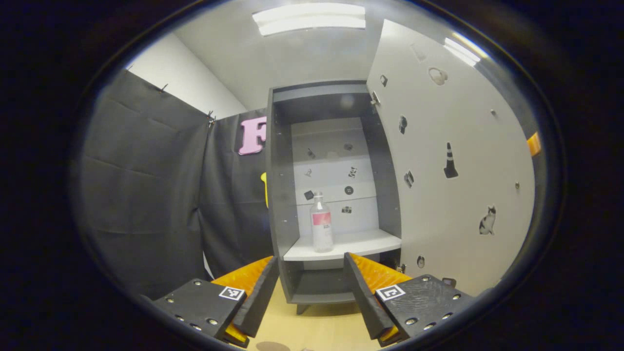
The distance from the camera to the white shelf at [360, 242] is 49.3cm.
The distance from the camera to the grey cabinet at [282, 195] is 52.4cm.
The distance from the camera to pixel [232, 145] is 116.7cm.
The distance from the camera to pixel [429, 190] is 24.8cm.
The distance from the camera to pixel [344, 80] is 51.9cm.
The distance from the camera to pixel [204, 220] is 97.0cm.
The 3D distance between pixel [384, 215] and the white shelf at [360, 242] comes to 17.9cm.
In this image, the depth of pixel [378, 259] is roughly 60.9cm.
